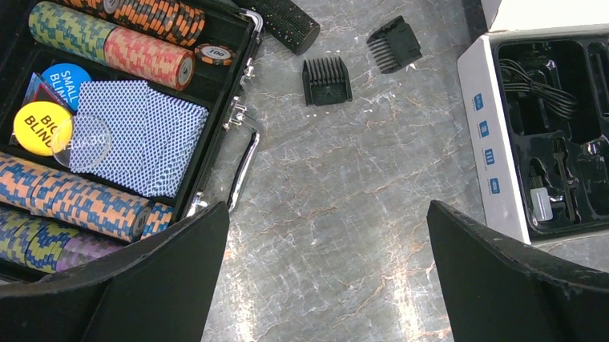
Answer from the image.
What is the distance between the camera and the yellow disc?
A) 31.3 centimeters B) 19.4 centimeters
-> A) 31.3 centimeters
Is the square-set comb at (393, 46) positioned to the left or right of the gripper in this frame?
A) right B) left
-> A) right
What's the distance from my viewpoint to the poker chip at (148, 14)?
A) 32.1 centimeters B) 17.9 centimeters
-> A) 32.1 centimeters
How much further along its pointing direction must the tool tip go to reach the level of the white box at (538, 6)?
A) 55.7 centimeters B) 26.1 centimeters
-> B) 26.1 centimeters
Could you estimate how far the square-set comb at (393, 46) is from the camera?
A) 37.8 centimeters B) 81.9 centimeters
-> A) 37.8 centimeters
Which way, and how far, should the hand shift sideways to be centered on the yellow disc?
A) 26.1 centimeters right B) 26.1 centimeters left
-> B) 26.1 centimeters left
